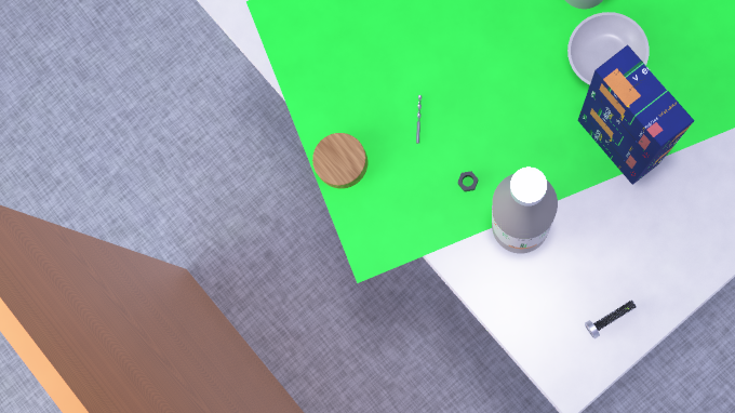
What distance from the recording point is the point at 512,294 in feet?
3.424

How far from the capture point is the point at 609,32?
107.1cm

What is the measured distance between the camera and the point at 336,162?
3.501 feet

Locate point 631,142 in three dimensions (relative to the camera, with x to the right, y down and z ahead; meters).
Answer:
(0.249, -0.061, 0.940)

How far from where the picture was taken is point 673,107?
873 millimetres

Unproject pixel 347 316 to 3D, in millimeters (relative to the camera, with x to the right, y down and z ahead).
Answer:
(-39, 211, 1928)

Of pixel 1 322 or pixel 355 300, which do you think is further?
pixel 355 300

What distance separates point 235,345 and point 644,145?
108.4 centimetres

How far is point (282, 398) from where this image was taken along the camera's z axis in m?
1.834

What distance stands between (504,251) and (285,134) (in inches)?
40.04

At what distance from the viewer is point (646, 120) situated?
87.4 cm

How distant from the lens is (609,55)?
1069mm

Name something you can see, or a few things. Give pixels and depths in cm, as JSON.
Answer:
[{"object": "bolt", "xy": [609, 319], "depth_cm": 101.5}, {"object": "cylinder", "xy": [339, 160], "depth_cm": 106.7}, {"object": "box", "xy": [632, 115], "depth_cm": 88.0}, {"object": "bottle", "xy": [523, 210], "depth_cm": 86.4}]

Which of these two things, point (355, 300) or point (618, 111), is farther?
point (355, 300)

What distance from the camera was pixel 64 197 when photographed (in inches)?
80.21

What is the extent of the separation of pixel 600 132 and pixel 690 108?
0.114 metres

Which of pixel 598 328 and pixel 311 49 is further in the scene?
pixel 311 49

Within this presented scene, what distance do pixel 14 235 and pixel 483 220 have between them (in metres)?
0.556
